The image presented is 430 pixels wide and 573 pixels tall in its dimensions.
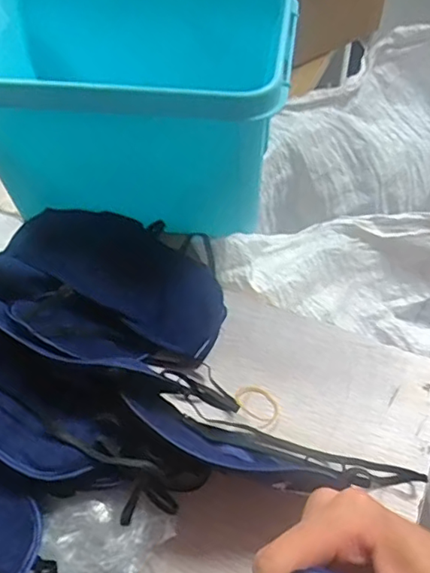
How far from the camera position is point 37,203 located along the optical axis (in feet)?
1.822

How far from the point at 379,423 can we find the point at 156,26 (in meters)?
0.431

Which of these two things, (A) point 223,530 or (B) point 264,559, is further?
(A) point 223,530

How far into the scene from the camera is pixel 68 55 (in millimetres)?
620

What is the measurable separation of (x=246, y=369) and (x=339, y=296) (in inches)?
6.89

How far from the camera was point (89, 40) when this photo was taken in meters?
0.607

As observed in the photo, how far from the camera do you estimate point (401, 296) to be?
640 mm

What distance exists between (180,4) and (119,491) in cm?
44.0

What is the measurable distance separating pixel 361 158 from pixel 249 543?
1.678 ft

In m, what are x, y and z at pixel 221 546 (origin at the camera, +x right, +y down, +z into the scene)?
(0.004, 0.181, 0.379)

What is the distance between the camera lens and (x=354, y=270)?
0.616m

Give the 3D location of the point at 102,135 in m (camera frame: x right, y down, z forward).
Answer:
(-0.091, -0.121, 0.479)

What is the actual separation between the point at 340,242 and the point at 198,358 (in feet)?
0.745

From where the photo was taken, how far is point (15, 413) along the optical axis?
39.4cm

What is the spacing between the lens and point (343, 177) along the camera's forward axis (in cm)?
72.3

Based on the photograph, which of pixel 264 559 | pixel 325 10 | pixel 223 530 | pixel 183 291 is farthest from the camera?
pixel 325 10

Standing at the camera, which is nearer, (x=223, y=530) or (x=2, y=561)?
(x=2, y=561)

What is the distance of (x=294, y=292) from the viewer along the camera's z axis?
545mm

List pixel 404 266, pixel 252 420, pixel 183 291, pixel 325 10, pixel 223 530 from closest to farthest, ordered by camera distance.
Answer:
pixel 223 530 → pixel 252 420 → pixel 183 291 → pixel 404 266 → pixel 325 10

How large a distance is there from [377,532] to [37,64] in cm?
56.5

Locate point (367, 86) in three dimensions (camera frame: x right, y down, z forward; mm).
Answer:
(198, -256, 749)

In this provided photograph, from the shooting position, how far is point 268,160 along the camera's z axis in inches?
25.15

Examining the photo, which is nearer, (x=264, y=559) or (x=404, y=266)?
(x=264, y=559)
